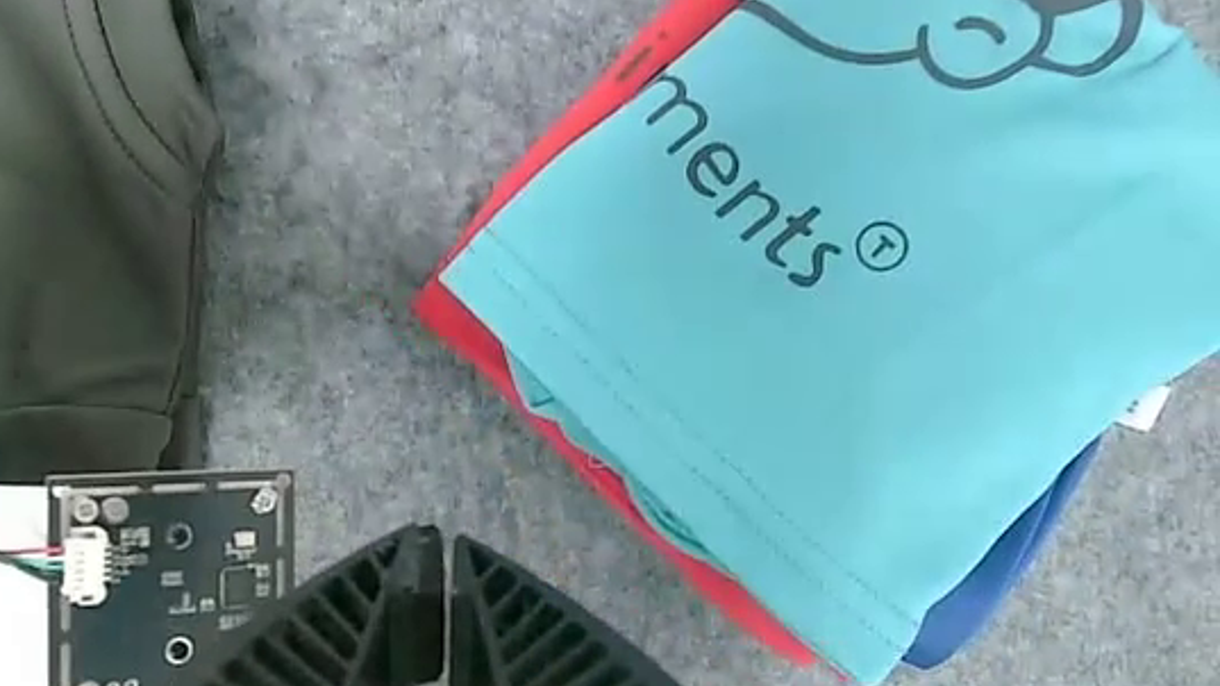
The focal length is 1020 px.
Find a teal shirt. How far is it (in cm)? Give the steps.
Pixel: (873, 260)
Edges: (642, 495), (1138, 2)
Apparent span = sqrt((1138 - 642)^2 + (495 - 2)^2) = 699 px
True span ≈ 15.9 cm
Distance = focal length * true span / apparent span = 1020 * 15.9 / 699 = 23.2 cm
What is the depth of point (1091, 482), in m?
0.314
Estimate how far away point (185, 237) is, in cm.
25.3
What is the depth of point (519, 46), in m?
0.290
